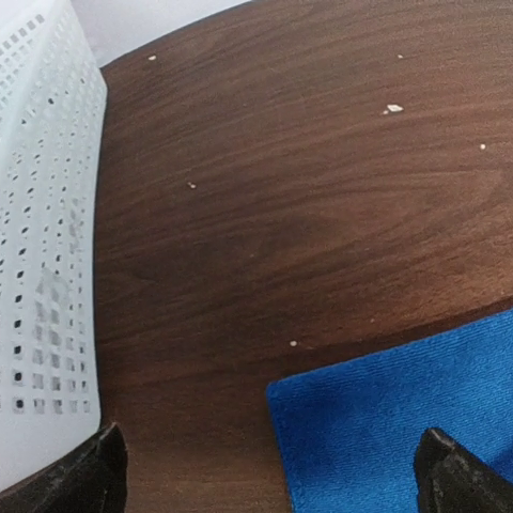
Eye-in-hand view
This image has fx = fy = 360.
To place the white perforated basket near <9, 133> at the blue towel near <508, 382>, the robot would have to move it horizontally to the right in the image.
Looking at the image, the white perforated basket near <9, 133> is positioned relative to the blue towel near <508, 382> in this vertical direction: up.
